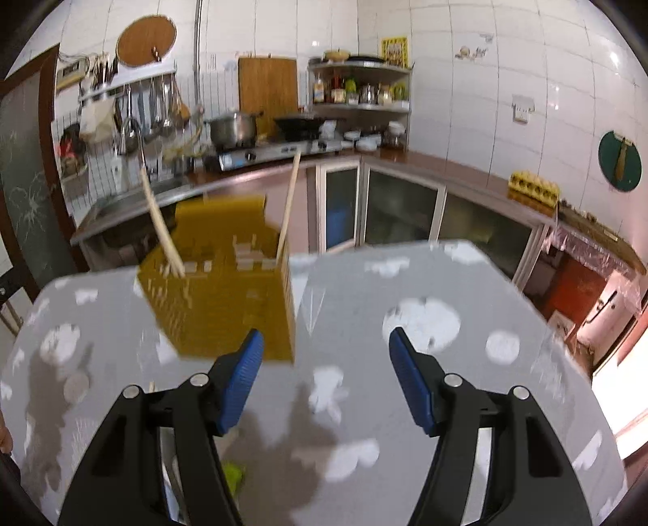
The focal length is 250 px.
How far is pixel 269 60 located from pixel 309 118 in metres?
0.62

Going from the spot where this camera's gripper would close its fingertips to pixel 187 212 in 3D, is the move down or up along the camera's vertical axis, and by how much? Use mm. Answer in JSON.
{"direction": "up", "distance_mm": 95}

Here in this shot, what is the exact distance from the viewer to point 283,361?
267 millimetres

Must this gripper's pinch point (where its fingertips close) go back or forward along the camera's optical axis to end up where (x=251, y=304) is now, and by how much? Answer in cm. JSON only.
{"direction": "forward", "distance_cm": 8.9}

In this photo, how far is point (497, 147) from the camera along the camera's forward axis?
115.0 cm

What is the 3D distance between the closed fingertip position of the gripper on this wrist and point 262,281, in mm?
96

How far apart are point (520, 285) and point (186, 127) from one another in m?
1.93

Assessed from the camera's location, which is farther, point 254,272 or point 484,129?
point 484,129

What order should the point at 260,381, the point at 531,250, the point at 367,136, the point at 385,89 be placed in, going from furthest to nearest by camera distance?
the point at 367,136, the point at 385,89, the point at 531,250, the point at 260,381

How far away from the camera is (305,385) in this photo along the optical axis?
0.805 feet

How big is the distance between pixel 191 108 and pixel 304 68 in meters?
0.86

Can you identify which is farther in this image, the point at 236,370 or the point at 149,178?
the point at 149,178

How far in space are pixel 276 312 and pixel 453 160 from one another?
171.6cm

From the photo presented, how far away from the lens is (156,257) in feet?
0.75

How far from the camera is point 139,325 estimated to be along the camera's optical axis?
291mm

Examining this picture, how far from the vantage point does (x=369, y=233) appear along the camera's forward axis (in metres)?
1.60

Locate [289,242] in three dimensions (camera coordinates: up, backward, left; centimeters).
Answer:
(12.9, -141.2, 20.1)

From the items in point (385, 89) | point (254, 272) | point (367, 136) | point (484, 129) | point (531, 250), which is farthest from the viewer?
point (367, 136)

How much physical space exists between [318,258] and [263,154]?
0.85 m

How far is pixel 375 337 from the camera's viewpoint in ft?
0.98

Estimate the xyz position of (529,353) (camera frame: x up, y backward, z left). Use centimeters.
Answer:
(-12.4, -24.7, -28.9)

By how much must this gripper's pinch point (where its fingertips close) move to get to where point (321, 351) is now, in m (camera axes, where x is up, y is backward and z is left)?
(-0.064, -0.154, 0.005)

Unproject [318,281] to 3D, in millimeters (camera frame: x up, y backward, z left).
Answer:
(-24, -385, 9)

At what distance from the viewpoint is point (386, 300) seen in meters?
0.35

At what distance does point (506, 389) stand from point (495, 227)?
97.8cm

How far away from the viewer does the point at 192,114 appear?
3.575 feet
